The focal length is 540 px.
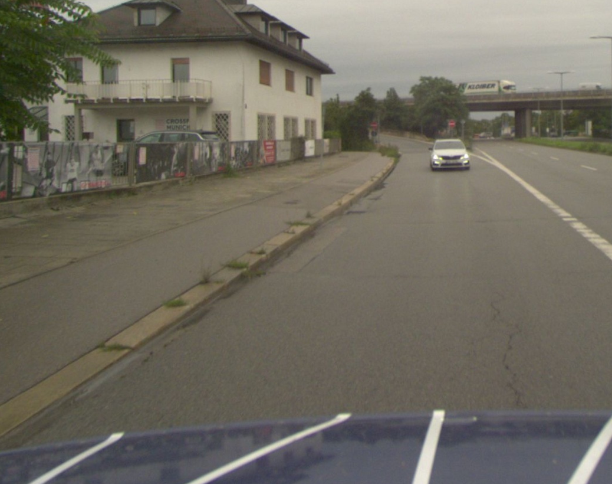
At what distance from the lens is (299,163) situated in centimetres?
2786

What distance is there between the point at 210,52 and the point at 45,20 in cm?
2048

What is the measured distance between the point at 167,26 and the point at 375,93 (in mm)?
33203

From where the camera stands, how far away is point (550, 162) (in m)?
23.3

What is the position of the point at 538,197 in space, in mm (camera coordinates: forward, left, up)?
(11727, -5411, 939)

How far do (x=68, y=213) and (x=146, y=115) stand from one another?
2076 centimetres

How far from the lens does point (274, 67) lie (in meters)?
32.3

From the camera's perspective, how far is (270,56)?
31745mm

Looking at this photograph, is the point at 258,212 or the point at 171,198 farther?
the point at 171,198

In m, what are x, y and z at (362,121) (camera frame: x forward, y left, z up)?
(58.59, -6.41, 13.19)

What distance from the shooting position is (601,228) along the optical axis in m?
7.81

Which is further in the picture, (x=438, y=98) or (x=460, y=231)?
(x=438, y=98)

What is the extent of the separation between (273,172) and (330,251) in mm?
14623

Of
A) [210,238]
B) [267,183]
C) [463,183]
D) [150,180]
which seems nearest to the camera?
[210,238]

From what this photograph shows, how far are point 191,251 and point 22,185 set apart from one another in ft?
13.3

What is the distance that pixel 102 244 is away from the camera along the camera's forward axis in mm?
8949

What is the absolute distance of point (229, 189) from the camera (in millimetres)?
16176

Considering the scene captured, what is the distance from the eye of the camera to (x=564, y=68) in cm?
5397

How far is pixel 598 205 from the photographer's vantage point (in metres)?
9.93

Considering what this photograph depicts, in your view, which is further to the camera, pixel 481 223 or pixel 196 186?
pixel 196 186

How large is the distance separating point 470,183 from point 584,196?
4.70 metres

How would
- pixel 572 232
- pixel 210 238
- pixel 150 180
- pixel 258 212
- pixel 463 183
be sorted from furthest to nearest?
pixel 463 183 → pixel 150 180 → pixel 258 212 → pixel 210 238 → pixel 572 232

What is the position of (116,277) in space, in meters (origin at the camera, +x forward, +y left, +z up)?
(7.20, 2.07, -0.33)
